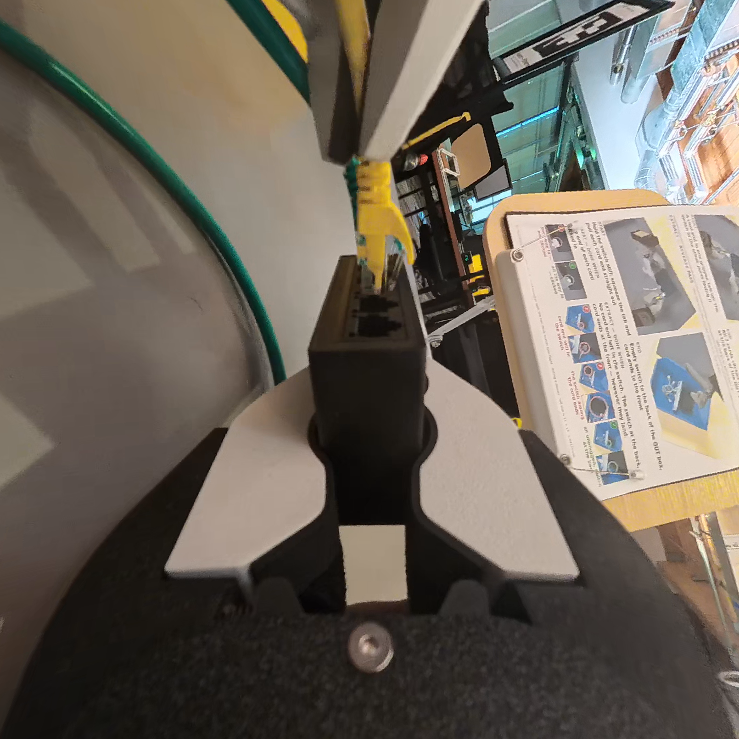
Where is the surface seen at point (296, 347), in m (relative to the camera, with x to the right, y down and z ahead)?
(-0.039, -0.011, 0.202)

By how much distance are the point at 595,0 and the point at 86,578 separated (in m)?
7.136

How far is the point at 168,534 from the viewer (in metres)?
0.066

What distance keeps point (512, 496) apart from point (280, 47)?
11.5 centimetres

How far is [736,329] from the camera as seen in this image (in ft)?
1.299

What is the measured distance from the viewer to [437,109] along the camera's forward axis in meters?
1.333

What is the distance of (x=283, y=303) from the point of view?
0.201m

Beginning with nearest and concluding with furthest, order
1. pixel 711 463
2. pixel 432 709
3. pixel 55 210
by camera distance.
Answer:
pixel 432 709 → pixel 55 210 → pixel 711 463

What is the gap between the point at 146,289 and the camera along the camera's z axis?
0.401 feet

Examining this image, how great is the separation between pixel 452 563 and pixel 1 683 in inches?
3.50

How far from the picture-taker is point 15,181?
3.75 inches

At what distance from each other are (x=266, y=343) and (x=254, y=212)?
0.075 meters

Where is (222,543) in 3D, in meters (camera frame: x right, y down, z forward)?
(-0.026, 0.031, 0.065)

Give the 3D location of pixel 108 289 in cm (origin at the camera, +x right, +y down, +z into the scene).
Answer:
(-7.6, -2.3, 11.0)

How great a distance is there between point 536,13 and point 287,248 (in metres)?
7.248

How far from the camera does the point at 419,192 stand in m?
4.013

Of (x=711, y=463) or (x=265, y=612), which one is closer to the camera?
(x=265, y=612)

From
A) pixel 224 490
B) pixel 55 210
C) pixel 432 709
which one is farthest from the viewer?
pixel 55 210

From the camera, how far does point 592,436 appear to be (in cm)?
33.7

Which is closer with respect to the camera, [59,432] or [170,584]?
[170,584]

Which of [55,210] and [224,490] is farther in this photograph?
[55,210]

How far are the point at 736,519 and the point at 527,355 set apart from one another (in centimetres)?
579.1

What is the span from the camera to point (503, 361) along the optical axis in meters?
1.734
